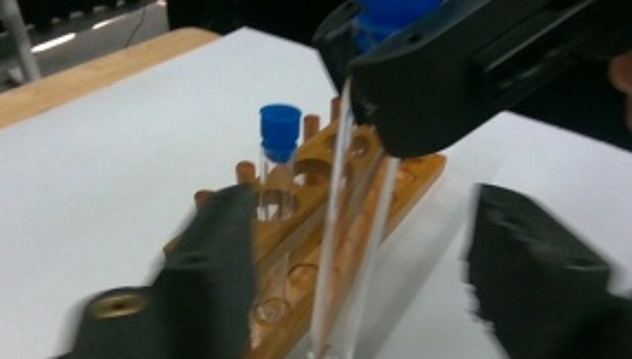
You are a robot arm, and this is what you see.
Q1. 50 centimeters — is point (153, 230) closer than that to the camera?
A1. Yes

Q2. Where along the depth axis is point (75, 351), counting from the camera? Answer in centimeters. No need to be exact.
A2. 6 centimeters

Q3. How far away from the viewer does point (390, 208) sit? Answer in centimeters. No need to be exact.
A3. 32 centimeters

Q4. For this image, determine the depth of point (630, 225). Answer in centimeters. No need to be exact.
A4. 34 centimeters

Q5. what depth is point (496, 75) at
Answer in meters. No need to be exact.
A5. 0.09 meters

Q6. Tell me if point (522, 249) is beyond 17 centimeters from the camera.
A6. No

